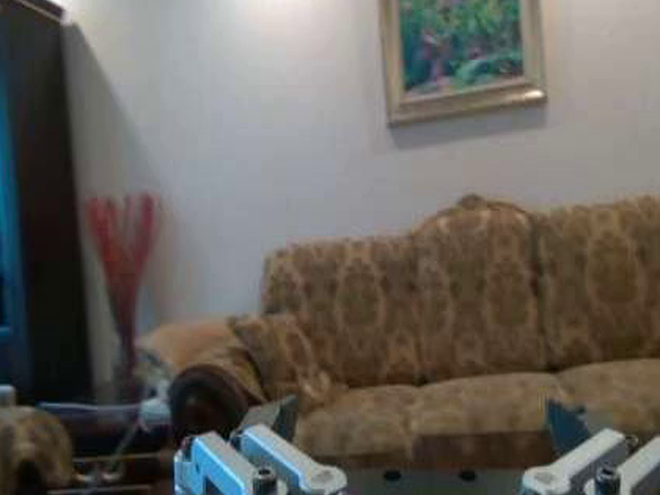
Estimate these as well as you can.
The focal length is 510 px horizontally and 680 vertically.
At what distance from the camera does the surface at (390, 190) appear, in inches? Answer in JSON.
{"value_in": 102.1}
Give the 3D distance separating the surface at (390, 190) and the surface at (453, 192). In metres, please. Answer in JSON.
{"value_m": 0.319}
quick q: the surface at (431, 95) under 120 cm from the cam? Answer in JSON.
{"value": false}
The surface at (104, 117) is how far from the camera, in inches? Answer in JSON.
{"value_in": 119.1}
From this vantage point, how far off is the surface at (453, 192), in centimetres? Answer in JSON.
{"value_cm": 251.2}
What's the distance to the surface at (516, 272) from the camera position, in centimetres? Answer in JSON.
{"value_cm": 214.8}
